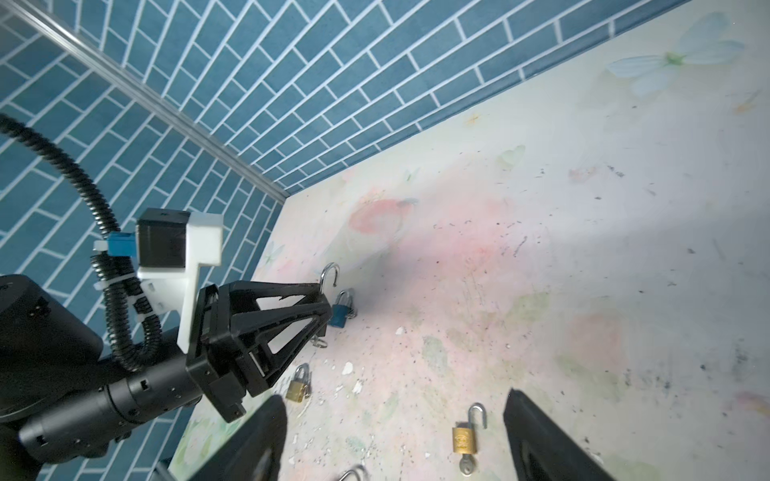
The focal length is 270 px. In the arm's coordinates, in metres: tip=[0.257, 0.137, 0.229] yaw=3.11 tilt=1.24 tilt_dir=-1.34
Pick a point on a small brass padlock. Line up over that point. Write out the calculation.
Small brass padlock: at (465, 437)
Spot straight below the gripper: (542, 452)
Gap right in the image ~ -0.064 m
Gap up in the image ~ 0.015 m
Image right, in the arm's axes = (cos(yaw), sin(yaw)) = (cos(3.11), sin(3.11)) = (-1.000, 0.032)
Image up, in the arm's axes = (-sin(yaw), cos(yaw)) = (-0.032, -1.000)
Move = gap right * image right + gap up * image up = -0.064 * (-1.000, 0.032) + 0.015 * (-0.032, -1.000) = (0.064, -0.017) m
Target = tip + move = (0.257, 0.137) + (0.064, -0.017) = (0.321, 0.120) m
Distance to move = sqrt(0.064**2 + (-0.017)**2) = 0.066 m
Lined up before the move (within 0.02 m)? 0.066 >= 0.02, so no
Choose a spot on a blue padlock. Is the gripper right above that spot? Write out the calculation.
Blue padlock: at (341, 313)
Spot straight below the gripper: (542, 452)
Gap right in the image ~ -0.245 m
Gap up in the image ~ 0.191 m
Image right, in the arm's axes = (cos(yaw), sin(yaw)) = (cos(3.11), sin(3.11)) = (-1.000, 0.032)
Image up, in the arm's axes = (-sin(yaw), cos(yaw)) = (-0.032, -1.000)
Move = gap right * image right + gap up * image up = -0.245 * (-1.000, 0.032) + 0.191 * (-0.032, -1.000) = (0.239, -0.199) m
Target = tip + move = (0.257, 0.137) + (0.239, -0.199) = (0.496, -0.062) m
Distance to move = sqrt(0.239**2 + (-0.199)**2) = 0.311 m
Lined up (within 0.02 m)? 0.311 >= 0.02, so no
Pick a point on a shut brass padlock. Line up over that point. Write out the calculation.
Shut brass padlock: at (298, 385)
Spot straight below the gripper: (542, 452)
Gap right in the image ~ -0.339 m
Gap up in the image ~ 0.102 m
Image right, in the arm's axes = (cos(yaw), sin(yaw)) = (cos(3.11), sin(3.11)) = (-1.000, 0.032)
Image up, in the arm's axes = (-sin(yaw), cos(yaw)) = (-0.032, -1.000)
Move = gap right * image right + gap up * image up = -0.339 * (-1.000, 0.032) + 0.102 * (-0.032, -1.000) = (0.336, -0.113) m
Target = tip + move = (0.257, 0.137) + (0.336, -0.113) = (0.593, 0.024) m
Distance to move = sqrt(0.336**2 + (-0.113)**2) = 0.354 m
Lined up before the move (within 0.02 m)? 0.354 >= 0.02, so no
